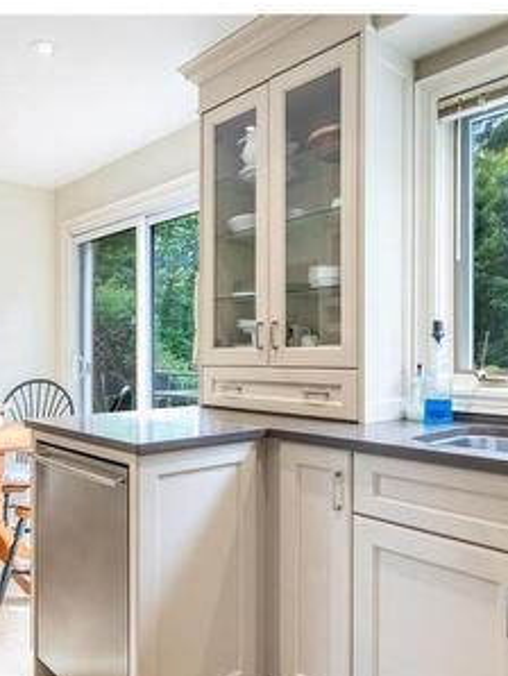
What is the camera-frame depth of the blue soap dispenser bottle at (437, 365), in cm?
199.7
